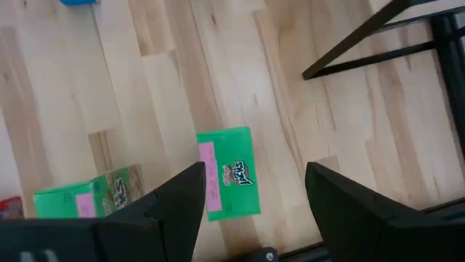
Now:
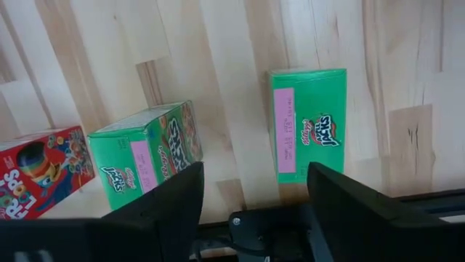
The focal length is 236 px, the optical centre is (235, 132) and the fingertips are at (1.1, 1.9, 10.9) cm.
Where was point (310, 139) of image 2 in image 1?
[230, 180]
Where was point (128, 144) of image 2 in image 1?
[74, 197]
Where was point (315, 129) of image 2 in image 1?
[233, 172]
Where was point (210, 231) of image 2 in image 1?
out of view
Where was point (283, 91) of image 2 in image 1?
[206, 144]
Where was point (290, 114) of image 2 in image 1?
[212, 162]
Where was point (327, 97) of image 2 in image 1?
[238, 147]
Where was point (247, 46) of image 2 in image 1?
[188, 117]
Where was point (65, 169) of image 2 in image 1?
out of view
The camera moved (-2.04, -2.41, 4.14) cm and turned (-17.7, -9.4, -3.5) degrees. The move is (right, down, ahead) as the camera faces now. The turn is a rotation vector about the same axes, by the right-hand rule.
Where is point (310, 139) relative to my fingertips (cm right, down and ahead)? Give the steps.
In image 1: (230, 180)
Lens distortion: small
Corrected for the turn = (230, 180) rotated by (17.7, 9.4, 3.5) degrees = (268, 107)
Disparity in x = 268 - 310 = -42 px
Pixels from centre = 268 - 235 = 33 px
Depth = (focal length * move right - pixels from centre * move ahead) / disparity = (236 * (-2.04) - 33 * 4.14) / (-42) = (-481.44 - 136.62) / (-42) = -618.06 / (-42) = 14.7 cm
Right of the camera = (x - centre x) * depth / focal length = (310 - 235) * 14.7 / 236 = 4.7 cm
Down from the camera = (y - centre y) * depth / focal length = (139 - 132) * 14.7 / 236 = 0.4 cm
Offset = (right, down, depth) - fingertips = (4.7, 0.4, 14.7) - (1.1, 1.9, 10.9) = (3.6, -1.5, 3.8) cm
Between the fingers? no
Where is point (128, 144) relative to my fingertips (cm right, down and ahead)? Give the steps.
In image 1: (74, 197)
Lens distortion: small
Corrected for the turn = (74, 197) rotated by (17.7, 9.4, 3.5) degrees = (128, 112)
Disparity in y = 112 - 144 = -32 px
Pixels from centre = 112 - 132 = -20 px
Depth = (focal length * move down - pixels from centre * move ahead) / disparity = (236 * (-2.41) - (-20) * 4.14) / (-32) = (-568.76 - (-82.8)) / (-32) = -485.96 / (-32) = 15.2 cm
Right of the camera = (x - centre x) * depth / focal length = (128 - 235) * 15.2 / 236 = -6.9 cm
Down from the camera = (y - centre y) * depth / focal length = (144 - 132) * 15.2 / 236 = 0.8 cm
Offset = (right, down, depth) - fingertips = (-6.9, 0.8, 15.2) - (1.1, 1.9, 10.9) = (-8.0, -1.1, 4.3) cm
Between the fingers? no
